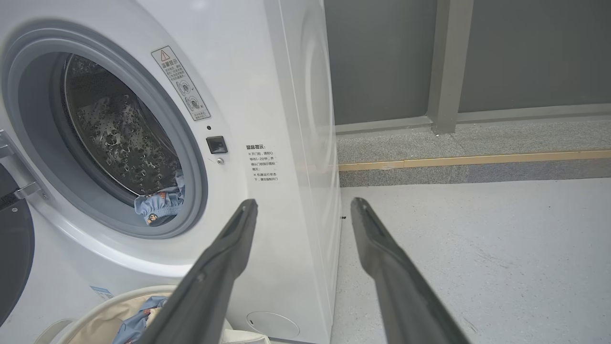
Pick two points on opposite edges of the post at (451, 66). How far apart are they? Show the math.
Actual size: about 13.2 cm
Edge pixels: (431, 65), (464, 68)
Size in the image = sqrt((464 - 431)^2 + (68 - 65)^2) = 33 px
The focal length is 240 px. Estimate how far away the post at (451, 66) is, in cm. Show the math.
Distance = focal length * actual size / size in the image = 240 * 13.2 / 33 = 96.0 cm
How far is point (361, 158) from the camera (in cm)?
100.2
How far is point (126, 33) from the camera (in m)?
0.246
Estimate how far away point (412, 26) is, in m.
0.974
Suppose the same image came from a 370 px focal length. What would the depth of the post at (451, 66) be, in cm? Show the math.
Distance = focal length * actual size / size in the image = 370 * 13.2 / 33 = 148.0 cm
